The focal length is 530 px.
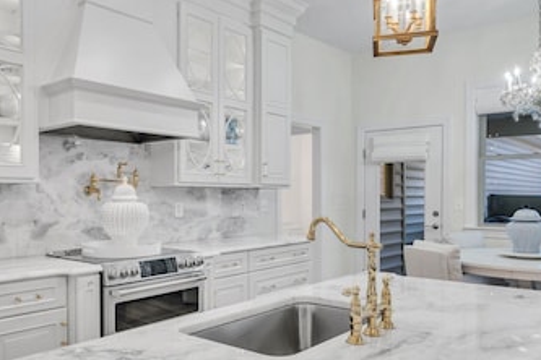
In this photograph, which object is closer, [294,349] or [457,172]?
[294,349]

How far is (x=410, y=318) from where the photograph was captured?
5.48 feet

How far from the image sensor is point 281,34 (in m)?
4.63

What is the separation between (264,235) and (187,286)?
1801 mm

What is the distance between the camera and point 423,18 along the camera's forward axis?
205cm

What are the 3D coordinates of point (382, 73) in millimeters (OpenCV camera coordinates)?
(1227, -1179, 6183)

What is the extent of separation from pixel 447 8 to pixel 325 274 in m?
2.81

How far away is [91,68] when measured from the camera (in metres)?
2.86

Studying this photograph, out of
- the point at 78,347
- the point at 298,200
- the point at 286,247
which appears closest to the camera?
the point at 78,347

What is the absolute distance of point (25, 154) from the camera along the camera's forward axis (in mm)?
2731

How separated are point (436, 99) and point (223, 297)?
3435 mm

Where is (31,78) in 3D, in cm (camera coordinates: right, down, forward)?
(-129, -55, 278)

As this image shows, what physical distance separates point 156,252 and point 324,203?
306cm

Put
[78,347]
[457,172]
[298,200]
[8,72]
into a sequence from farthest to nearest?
[298,200] > [457,172] > [8,72] > [78,347]

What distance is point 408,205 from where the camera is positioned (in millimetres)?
6553

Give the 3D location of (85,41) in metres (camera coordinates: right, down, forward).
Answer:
(-1.04, -0.77, 2.92)

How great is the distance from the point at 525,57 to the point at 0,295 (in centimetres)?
501

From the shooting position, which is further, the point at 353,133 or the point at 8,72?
the point at 353,133

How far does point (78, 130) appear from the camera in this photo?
3.14m

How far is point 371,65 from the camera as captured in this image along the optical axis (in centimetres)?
627

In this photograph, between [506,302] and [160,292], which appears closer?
[506,302]

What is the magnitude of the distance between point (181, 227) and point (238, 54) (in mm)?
1445

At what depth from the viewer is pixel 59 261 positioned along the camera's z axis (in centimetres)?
276
